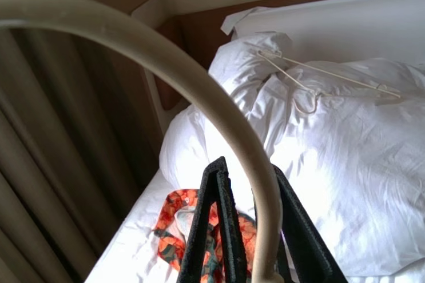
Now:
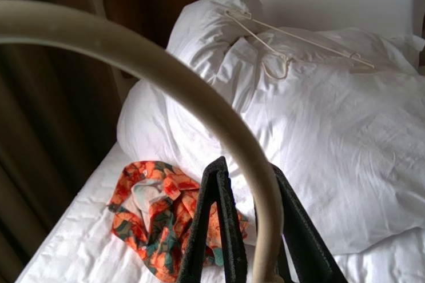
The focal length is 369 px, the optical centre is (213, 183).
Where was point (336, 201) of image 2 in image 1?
[365, 226]
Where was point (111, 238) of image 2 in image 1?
[157, 260]
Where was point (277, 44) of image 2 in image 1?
[306, 80]
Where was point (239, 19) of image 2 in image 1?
[271, 58]
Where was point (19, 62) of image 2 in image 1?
[70, 98]
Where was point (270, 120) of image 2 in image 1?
[302, 153]
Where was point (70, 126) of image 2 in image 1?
[114, 153]
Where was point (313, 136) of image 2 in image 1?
[342, 166]
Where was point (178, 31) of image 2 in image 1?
[215, 70]
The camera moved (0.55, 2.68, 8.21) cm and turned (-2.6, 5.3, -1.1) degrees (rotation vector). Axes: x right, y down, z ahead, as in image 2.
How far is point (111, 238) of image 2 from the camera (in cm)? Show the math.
Match in image 1: (157, 260)
Lens distortion: small
With the camera's turn undone = (157, 260) rotated by (2.6, -5.3, 1.1) degrees = (121, 243)
Disparity in x = 121 − 111 = 10 px
Pixels from centre = 121 − 213 = -92 px
Depth = (focal length × move right − pixels from centre × move ahead) / disparity = (369 × 0.55 − (-92) × 8.21) / 10 = (202.95 − (-755.32)) / 10 = 958.27 / 10 = 95.8 cm
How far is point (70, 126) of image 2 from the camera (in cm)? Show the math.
Match in image 1: (114, 153)
Lens distortion: small
With the camera's turn undone = (114, 153) rotated by (2.6, -5.3, 1.1) degrees = (77, 133)
Disparity in x = 77 − 70 = 7 px, too small to triangulate
Estimated depth ≈ 184.3 cm
